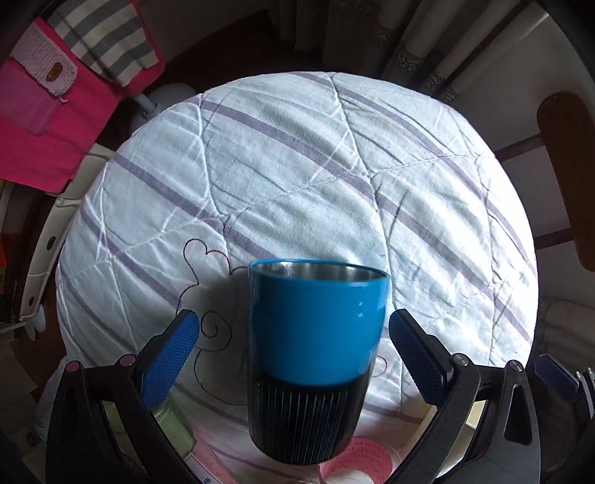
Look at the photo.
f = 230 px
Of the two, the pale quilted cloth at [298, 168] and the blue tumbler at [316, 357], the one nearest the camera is the blue tumbler.
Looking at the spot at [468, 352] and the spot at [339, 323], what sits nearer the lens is the spot at [339, 323].
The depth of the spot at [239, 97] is 5.2 in.
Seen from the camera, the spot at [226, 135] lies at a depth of 5.2 in.
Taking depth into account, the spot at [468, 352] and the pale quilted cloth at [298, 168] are 7.9 in apart.
